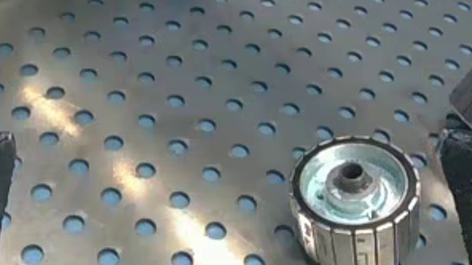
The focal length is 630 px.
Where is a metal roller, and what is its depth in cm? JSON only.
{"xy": [353, 184], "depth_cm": 18.8}
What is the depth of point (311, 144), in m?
0.238
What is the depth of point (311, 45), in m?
0.279
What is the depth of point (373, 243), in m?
0.182
